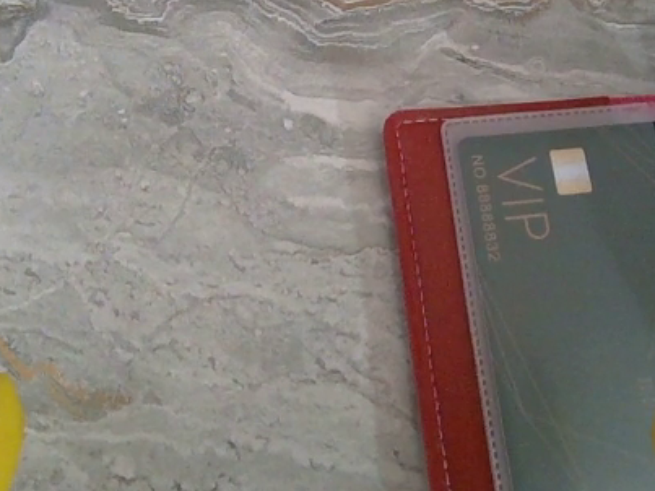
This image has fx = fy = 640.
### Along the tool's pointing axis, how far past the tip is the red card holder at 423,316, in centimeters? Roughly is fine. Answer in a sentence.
The gripper's remaining advance to be level with the red card holder at 423,316 is 5 cm.

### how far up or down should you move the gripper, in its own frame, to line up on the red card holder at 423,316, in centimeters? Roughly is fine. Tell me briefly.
Move the gripper 2 cm down.

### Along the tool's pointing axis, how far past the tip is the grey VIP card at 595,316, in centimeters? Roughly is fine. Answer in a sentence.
The gripper's remaining advance to be level with the grey VIP card at 595,316 is 5 cm.

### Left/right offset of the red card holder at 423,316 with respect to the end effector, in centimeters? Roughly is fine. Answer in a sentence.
Measured left/right from the fingertips, the red card holder at 423,316 sits 2 cm to the right.

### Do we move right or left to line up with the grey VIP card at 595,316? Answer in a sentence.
With respect to the fingers, the grey VIP card at 595,316 is located on the right.

